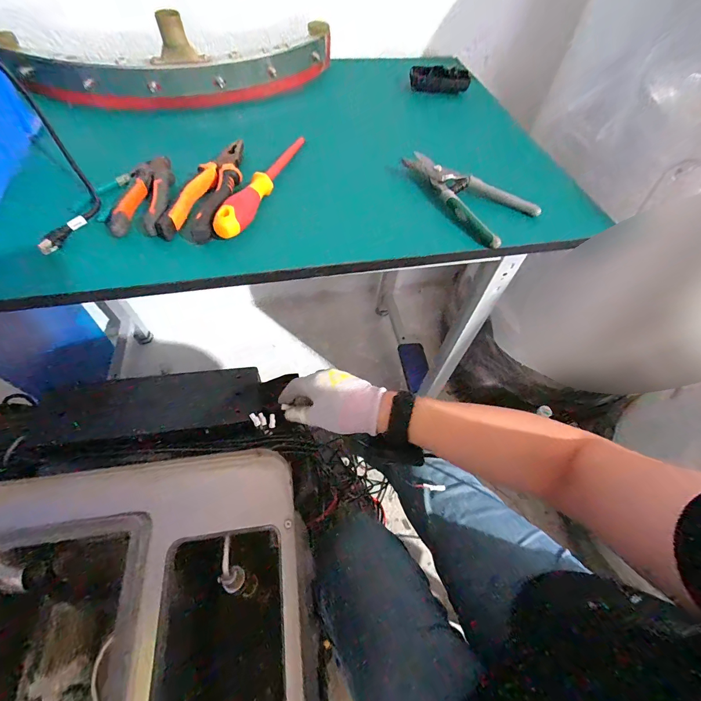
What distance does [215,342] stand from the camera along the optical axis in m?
1.213

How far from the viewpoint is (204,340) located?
47.64 inches

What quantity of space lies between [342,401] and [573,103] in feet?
2.697

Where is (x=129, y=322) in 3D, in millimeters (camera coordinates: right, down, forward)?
(-686, -85, 1063)

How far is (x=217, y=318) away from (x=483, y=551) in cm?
112.3

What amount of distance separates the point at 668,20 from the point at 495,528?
2.623 feet

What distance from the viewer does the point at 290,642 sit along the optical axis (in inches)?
12.20

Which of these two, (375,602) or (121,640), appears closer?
(121,640)

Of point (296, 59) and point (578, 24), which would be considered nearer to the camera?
point (296, 59)

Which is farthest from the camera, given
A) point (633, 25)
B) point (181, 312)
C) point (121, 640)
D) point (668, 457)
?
point (181, 312)

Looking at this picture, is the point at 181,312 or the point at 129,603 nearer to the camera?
the point at 129,603

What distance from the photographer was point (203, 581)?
36.2 centimetres

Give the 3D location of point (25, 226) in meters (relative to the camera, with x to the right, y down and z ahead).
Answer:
(-0.380, -0.145, 0.400)

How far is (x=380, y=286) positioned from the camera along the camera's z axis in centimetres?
124.0

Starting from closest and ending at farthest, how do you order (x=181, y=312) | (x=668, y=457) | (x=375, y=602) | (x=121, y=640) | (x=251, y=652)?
(x=121, y=640) < (x=251, y=652) < (x=375, y=602) < (x=668, y=457) < (x=181, y=312)

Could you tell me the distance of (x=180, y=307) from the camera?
4.025 ft

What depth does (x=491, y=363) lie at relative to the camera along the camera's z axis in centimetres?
98.0

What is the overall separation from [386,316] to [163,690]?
1.095 meters

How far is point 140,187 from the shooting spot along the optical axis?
1.361 feet

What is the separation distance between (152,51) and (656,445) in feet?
3.923

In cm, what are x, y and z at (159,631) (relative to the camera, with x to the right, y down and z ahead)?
(-17.7, 25.9, 31.7)

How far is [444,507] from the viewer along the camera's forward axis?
53.8 cm

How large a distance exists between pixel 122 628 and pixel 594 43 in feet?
3.708
